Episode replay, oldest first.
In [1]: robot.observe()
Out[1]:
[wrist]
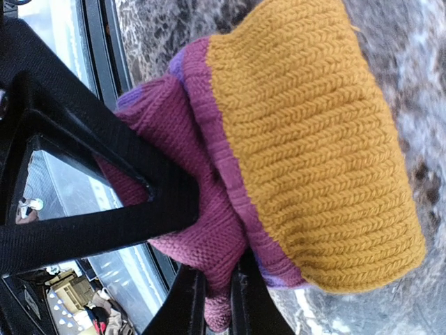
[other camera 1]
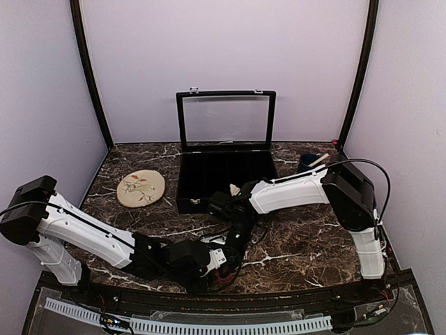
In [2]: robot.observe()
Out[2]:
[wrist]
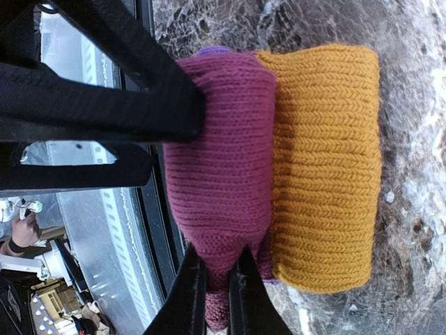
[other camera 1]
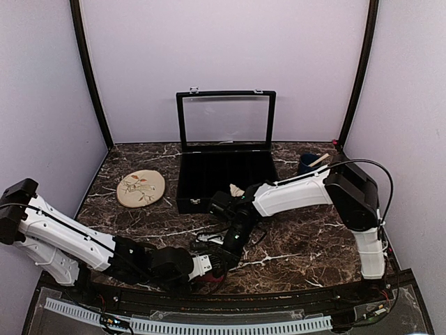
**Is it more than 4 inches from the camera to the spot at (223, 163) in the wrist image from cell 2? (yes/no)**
No

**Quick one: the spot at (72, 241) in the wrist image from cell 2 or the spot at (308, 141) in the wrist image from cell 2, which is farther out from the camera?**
The spot at (72, 241) in the wrist image from cell 2

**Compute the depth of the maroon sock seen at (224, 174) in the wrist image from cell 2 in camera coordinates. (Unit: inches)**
2.4 inches

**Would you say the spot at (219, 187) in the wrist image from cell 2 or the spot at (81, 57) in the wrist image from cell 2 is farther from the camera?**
The spot at (81, 57) in the wrist image from cell 2

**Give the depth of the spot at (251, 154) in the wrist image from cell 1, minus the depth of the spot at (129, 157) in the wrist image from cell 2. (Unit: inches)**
-1.5 inches

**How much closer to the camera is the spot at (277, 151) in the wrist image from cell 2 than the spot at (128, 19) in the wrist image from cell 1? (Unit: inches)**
1.0 inches

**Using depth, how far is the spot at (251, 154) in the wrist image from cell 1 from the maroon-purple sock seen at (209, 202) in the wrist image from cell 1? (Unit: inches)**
0.8 inches

